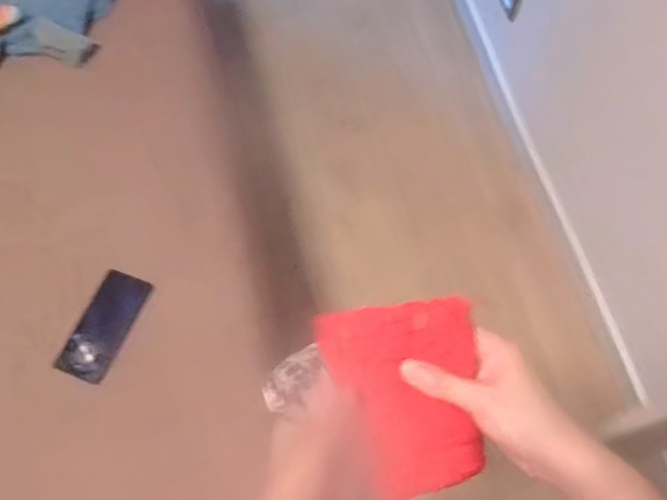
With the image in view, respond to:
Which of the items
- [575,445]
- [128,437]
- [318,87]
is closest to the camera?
[575,445]

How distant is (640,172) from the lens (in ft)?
3.707

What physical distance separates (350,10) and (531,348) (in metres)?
1.060

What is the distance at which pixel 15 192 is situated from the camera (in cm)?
100.7

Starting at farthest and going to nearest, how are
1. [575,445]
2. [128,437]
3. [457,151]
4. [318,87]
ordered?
[318,87] > [457,151] > [128,437] > [575,445]

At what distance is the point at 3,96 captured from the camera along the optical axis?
106.5cm

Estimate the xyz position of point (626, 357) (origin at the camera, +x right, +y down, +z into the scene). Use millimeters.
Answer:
(616, 226, 1289)

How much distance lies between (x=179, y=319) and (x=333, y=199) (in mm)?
700

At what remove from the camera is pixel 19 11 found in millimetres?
1092

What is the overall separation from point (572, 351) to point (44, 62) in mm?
1199

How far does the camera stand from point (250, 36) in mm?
1749

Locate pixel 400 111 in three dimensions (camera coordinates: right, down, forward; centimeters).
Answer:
(17.1, -35.2, 158.0)

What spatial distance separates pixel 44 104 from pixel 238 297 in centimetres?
48.1

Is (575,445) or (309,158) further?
(309,158)

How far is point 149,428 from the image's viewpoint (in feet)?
3.000

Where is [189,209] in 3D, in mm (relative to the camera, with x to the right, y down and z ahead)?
(-230, -65, 994)

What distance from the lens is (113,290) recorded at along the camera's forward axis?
91.6cm

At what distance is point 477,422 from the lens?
0.389m

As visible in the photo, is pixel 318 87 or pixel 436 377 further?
pixel 318 87

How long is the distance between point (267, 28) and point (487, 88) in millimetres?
648

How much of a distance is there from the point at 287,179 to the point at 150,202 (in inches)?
22.89

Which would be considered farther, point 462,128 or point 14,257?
point 462,128

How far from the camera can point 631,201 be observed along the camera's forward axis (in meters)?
1.171
